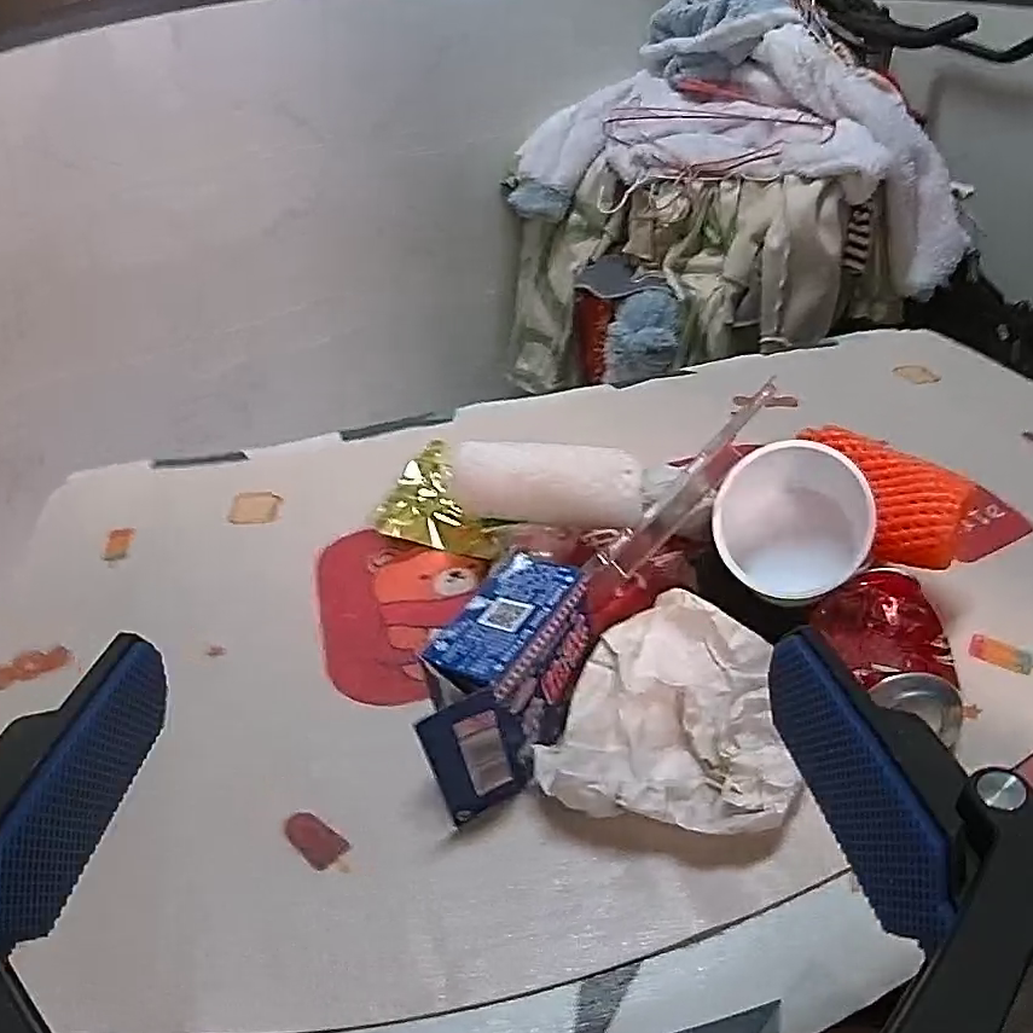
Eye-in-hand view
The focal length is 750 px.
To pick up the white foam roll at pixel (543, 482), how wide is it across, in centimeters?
4.9 centimeters
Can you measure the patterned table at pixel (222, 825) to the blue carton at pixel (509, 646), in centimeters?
17.1 centimeters
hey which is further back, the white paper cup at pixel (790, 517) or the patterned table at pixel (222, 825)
The white paper cup
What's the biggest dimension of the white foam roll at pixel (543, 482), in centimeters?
12.1 centimeters
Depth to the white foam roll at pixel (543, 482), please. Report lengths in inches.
17.1 inches
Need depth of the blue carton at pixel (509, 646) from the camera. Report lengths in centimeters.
30.8 centimeters
